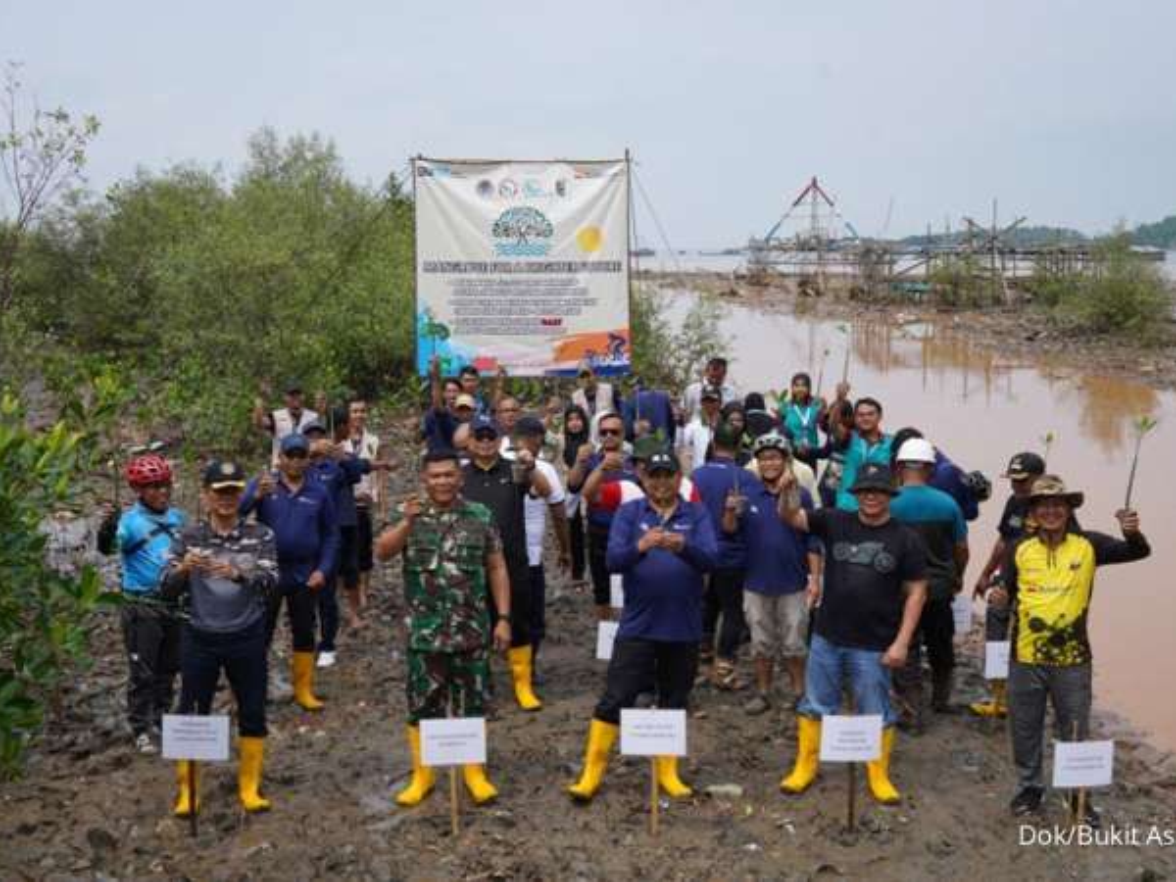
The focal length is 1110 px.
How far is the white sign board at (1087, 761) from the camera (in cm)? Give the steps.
Opposite edges: (1052, 764), (1113, 764)
Real span ≈ 28.5 cm
Apparent span = 1113 - 1052 = 61 px
Depth = focal length · real span / apparent span = 1110 · 28.5 / 61 = 518.6 cm
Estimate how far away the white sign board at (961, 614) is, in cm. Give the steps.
Opposite edges: (963, 593), (963, 635)
Real span ≈ 26.1 cm
Apparent span = 635 - 593 = 42 px
Depth = focal length · real span / apparent span = 1110 · 26.1 / 42 = 689.8 cm
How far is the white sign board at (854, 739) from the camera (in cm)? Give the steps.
Opposite edges: (819, 739), (882, 739)
Real span ≈ 29.9 cm
Apparent span = 882 - 819 = 63 px
Depth = focal length · real span / apparent span = 1110 · 29.9 / 63 = 526.8 cm
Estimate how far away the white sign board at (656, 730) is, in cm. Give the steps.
Opposite edges: (618, 732), (687, 732)
Real span ≈ 32.9 cm
Apparent span = 687 - 618 = 69 px
Depth = focal length · real span / apparent span = 1110 · 32.9 / 69 = 529.3 cm
